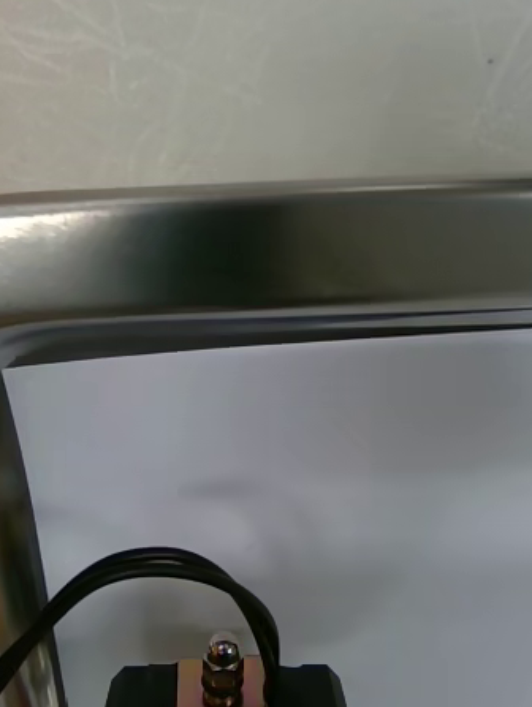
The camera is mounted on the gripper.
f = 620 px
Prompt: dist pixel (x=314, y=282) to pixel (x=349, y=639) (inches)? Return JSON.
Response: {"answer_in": 3.0}

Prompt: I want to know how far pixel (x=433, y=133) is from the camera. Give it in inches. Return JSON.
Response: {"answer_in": 3.6}

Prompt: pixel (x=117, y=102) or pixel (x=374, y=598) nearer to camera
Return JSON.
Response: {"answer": "pixel (x=117, y=102)"}

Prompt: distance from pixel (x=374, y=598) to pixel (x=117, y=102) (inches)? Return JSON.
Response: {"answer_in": 3.6}

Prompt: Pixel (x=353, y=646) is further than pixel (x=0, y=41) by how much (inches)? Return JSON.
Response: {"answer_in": 1.2}

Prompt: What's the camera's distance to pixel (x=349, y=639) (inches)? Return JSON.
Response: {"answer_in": 4.4}

